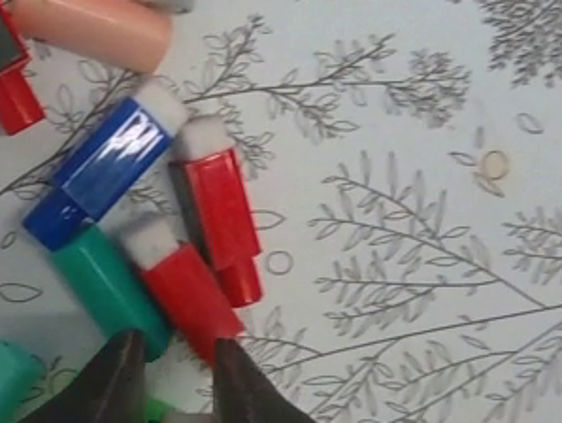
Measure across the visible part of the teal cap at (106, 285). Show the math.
True size ≈ 3.1 cm
Endpoints: (74, 238), (156, 358)
Size in the image = sqrt((156 - 74)^2 + (358 - 238)^2) = 145 px
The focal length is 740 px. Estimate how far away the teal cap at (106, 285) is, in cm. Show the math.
Distance from the camera = focal length * true size / size in the image = 740 * 3.1 / 145 = 15.8 cm
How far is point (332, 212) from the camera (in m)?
0.173
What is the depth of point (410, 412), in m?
0.189
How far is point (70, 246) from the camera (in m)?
0.147
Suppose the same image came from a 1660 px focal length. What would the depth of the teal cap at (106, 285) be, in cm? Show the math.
Distance from the camera = focal length * true size / size in the image = 1660 * 3.1 / 145 = 35.5 cm
